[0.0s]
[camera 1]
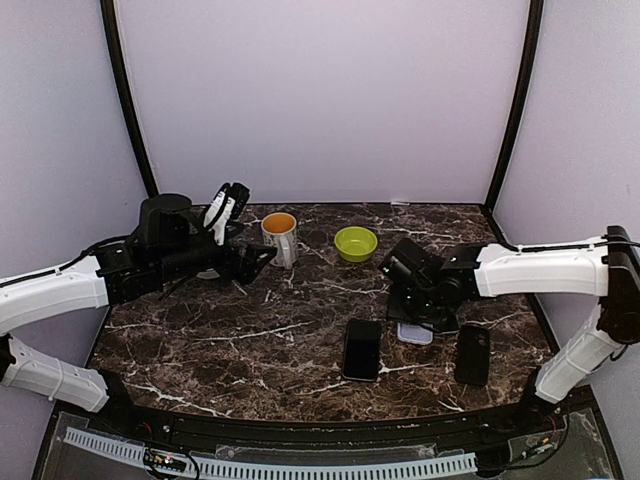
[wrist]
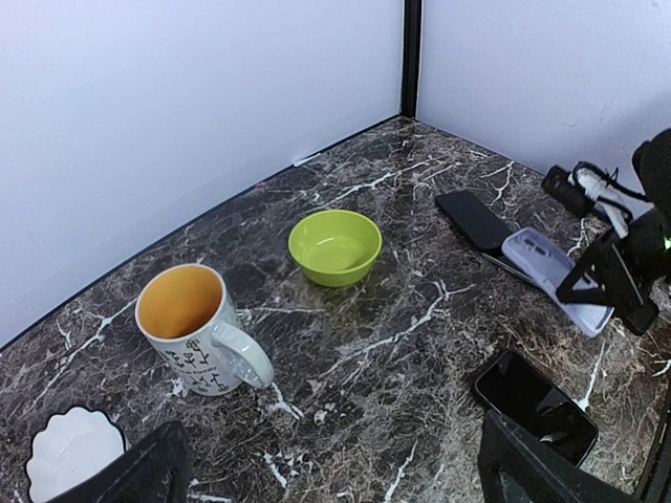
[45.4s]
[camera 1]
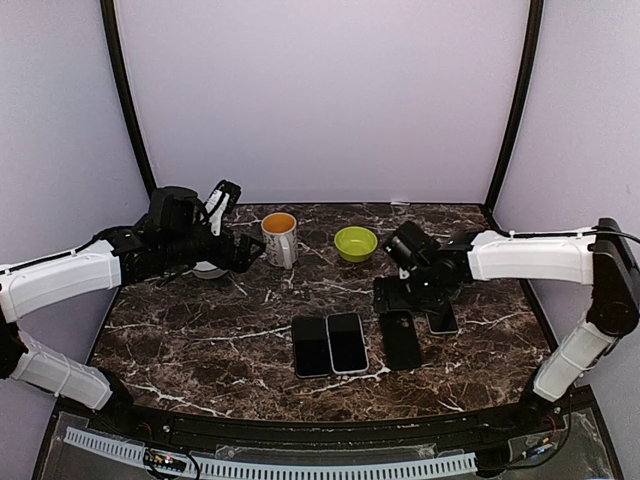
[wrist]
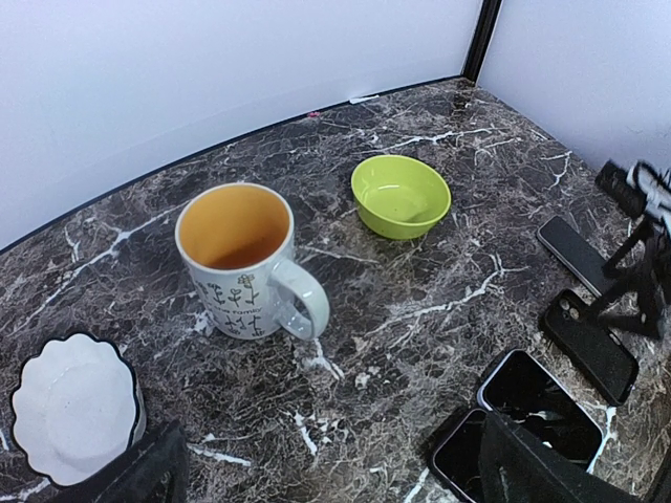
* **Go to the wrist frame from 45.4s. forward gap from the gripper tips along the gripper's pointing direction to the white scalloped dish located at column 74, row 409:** 0.109 meters
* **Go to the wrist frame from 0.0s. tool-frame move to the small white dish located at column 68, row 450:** left by 0.288 meters; down by 0.227 meters; forward by 0.106 meters
